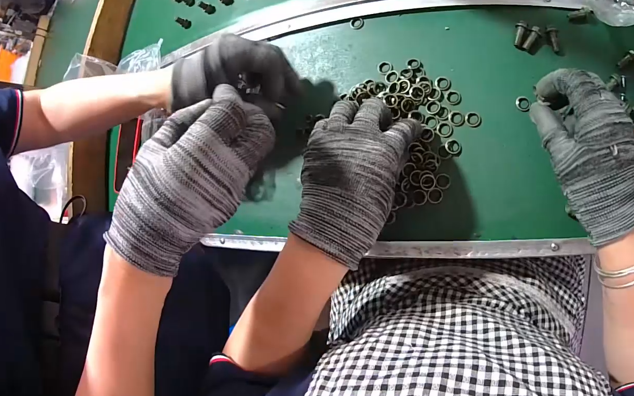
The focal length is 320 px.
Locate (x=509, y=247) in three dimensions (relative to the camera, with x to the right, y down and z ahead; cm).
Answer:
(17.8, 4.8, 25.8)

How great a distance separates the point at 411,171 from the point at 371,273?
0.18 metres

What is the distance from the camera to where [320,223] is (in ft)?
0.77

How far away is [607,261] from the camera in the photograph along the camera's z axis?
0.16 metres

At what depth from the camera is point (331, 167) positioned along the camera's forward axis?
0.24 meters

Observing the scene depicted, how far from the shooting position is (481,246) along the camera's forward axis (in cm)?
27.0

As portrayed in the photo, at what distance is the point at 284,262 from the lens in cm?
25.1

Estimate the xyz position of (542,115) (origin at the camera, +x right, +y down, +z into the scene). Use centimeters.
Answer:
(17.3, -6.7, 19.9)

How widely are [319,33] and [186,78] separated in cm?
16.7

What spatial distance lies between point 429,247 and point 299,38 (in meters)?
0.29

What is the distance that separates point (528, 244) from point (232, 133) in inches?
10.57

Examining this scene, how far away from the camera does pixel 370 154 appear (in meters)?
0.23

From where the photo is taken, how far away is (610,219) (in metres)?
0.15

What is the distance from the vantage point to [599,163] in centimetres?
14.8

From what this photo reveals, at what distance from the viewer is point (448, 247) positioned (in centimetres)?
28.5

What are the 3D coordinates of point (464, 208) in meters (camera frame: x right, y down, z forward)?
(0.139, 0.010, 0.280)
